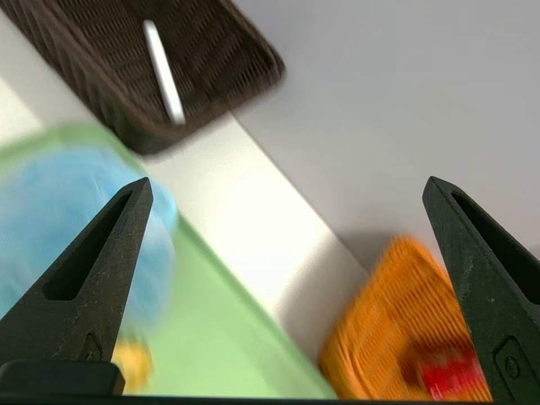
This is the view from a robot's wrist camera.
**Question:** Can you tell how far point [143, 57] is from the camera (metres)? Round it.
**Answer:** 0.42 m.

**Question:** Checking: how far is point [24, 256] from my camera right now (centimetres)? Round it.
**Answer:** 18 cm.

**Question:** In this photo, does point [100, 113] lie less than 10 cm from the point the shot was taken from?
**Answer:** No.

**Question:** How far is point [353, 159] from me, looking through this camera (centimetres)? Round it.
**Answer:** 41 cm.

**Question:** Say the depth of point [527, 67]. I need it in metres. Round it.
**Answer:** 0.29 m.

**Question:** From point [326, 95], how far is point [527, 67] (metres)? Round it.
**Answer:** 0.17 m.

